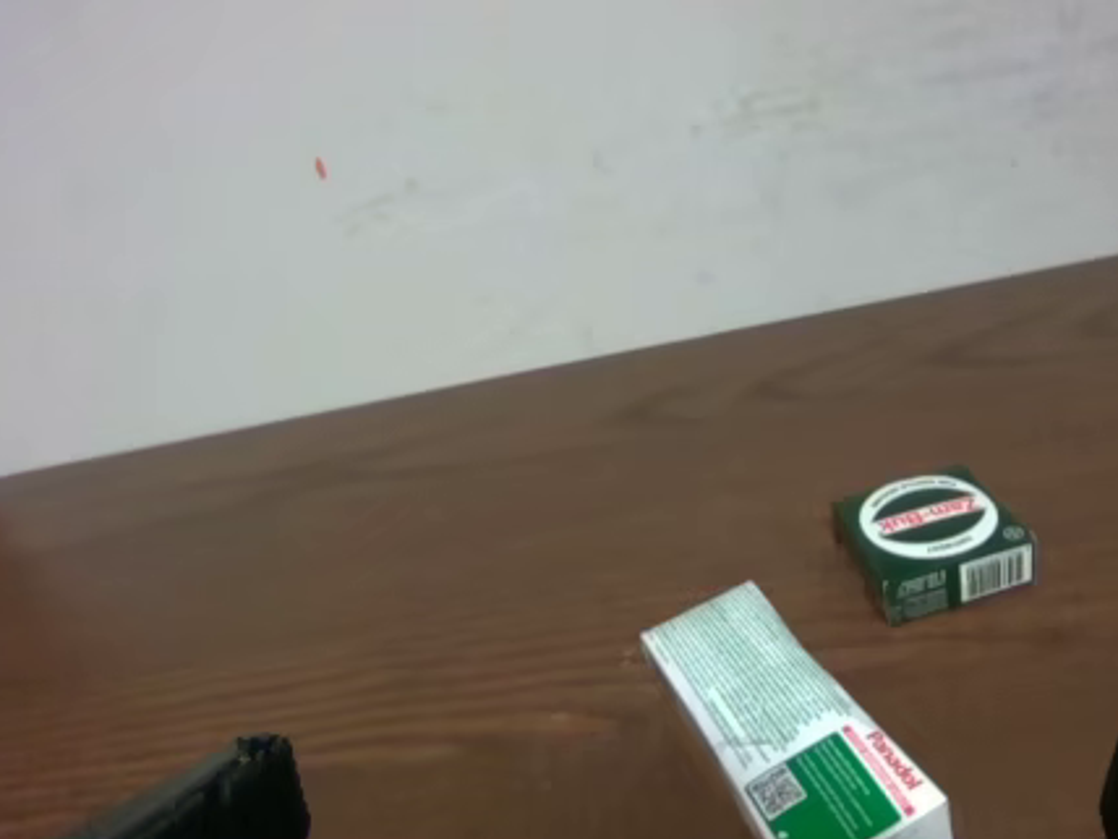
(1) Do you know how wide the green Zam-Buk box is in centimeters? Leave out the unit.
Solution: 6.5
